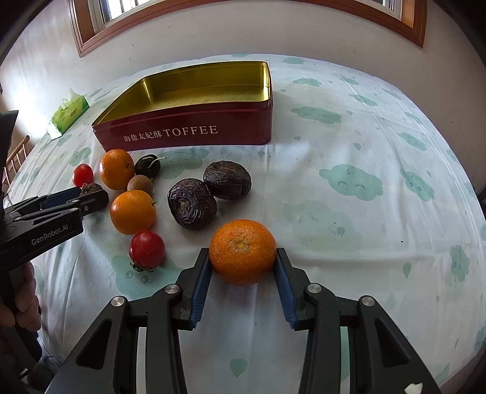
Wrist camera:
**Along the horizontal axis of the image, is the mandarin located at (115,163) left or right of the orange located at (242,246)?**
left

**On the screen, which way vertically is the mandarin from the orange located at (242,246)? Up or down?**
up

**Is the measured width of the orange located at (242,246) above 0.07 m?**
no

